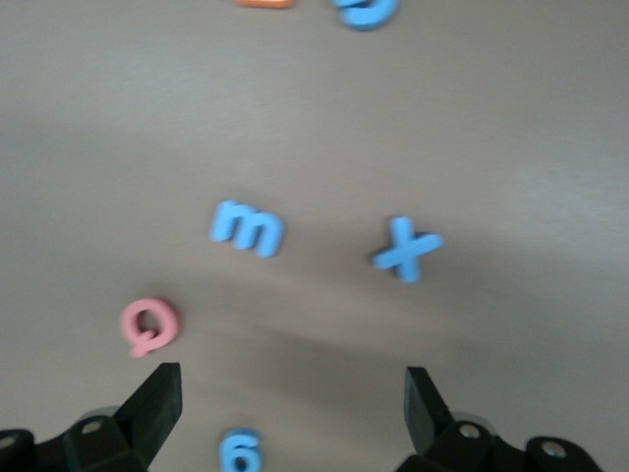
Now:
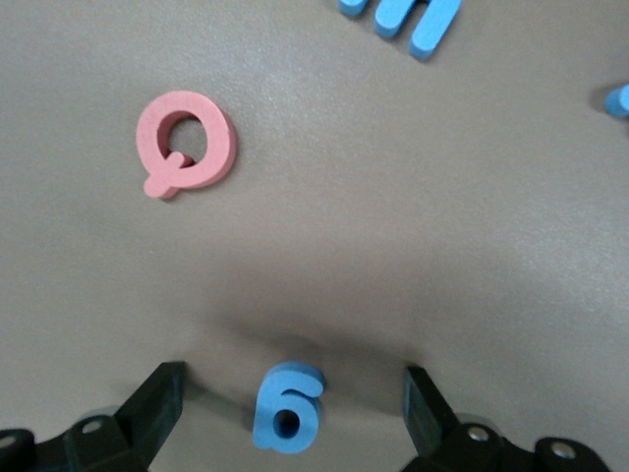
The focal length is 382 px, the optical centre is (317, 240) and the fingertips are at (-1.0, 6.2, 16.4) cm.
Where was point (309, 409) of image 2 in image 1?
[253, 455]
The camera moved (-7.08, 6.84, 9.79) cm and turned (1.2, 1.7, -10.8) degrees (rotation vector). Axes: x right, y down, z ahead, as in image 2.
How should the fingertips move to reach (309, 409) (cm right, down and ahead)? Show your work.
In image 1: (253, 455)
Lens distortion: small
Without the rotation = (253, 455) rotated by (-1.2, -1.7, 10.8) degrees = (200, 450)
Disparity in x = 200 - 309 = -109 px
Pixels from centre = 200 - 317 = -117 px
Depth = (focal length * move right - pixels from centre * move ahead) / disparity = (382 * (-7.08) - (-117) * 9.79) / (-109) = (-2704.56 - (-1145.43)) / (-109) = -1559.13 / (-109) = 14.3 cm
Right of the camera = (x - centre x) * depth / focal length = (309 - 317) * 14.3 / 382 = -0.3 cm
Down from the camera = (y - centre y) * depth / focal length = (409 - 240) * 14.3 / 382 = 6.3 cm
Offset = (right, down, depth) - fingertips = (-0.3, 6.3, 14.3) - (-1.0, 6.2, 16.4) = (0.7, 0.1, -2.1) cm
Would the fingertips close on that exact spot? yes
